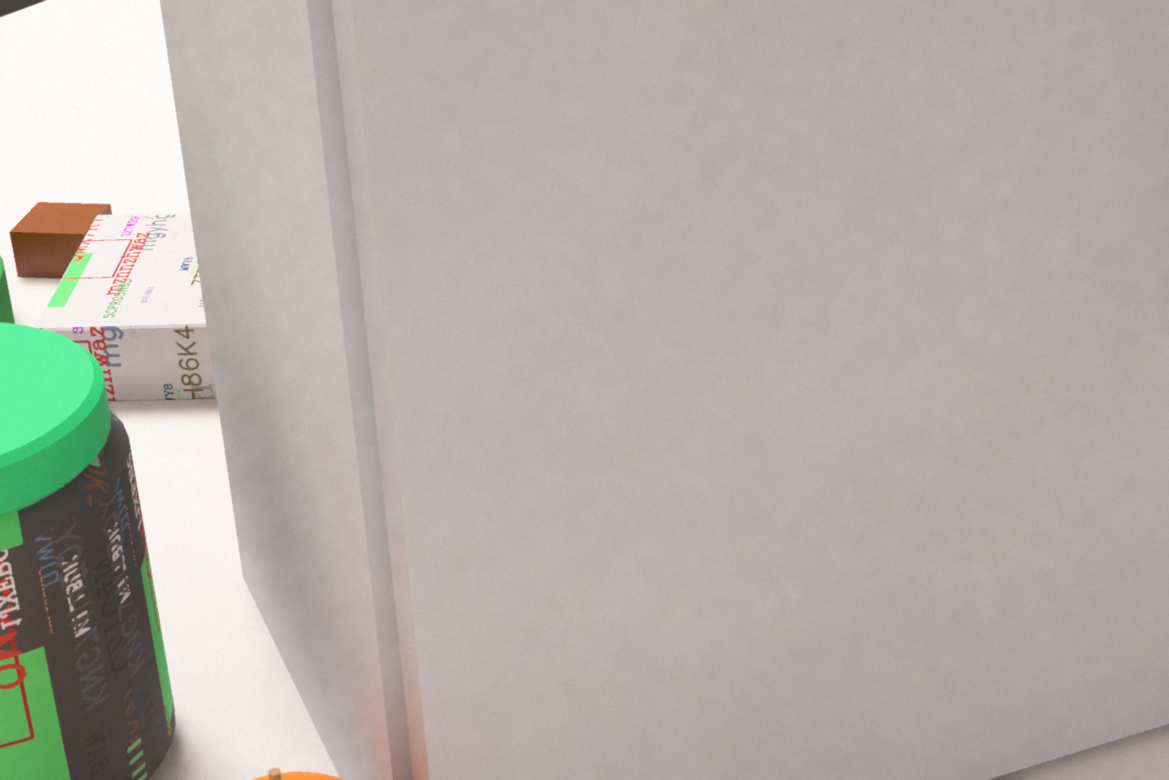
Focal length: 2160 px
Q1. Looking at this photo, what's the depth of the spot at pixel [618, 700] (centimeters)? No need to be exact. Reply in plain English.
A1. It's 47 cm away.

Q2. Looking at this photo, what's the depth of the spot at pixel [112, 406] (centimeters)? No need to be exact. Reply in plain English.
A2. It's 71 cm away.

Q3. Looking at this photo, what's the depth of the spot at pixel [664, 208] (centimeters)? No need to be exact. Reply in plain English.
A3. It's 42 cm away.

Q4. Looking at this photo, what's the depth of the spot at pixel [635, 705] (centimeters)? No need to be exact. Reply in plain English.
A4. It's 47 cm away.

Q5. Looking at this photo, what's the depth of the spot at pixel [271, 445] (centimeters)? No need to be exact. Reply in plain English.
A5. It's 53 cm away.

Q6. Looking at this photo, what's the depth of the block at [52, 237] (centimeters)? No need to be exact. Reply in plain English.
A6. It's 80 cm away.

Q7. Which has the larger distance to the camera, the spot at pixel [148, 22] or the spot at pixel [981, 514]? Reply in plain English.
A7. The farther one is the spot at pixel [148, 22].

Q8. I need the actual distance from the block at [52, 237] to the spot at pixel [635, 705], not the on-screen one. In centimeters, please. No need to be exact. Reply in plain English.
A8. My estimate is 41 cm.

